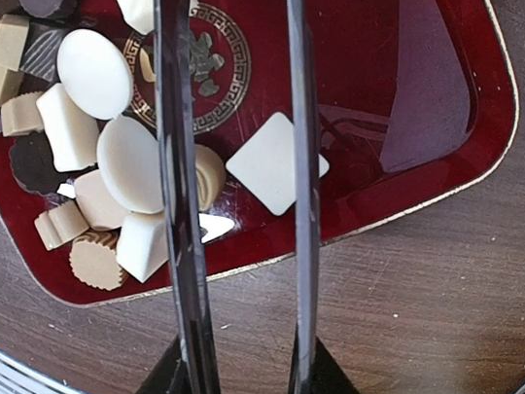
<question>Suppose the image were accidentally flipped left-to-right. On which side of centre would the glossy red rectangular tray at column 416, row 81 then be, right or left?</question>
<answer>Left</answer>
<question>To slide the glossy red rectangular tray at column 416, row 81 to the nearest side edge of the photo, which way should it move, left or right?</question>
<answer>Right</answer>
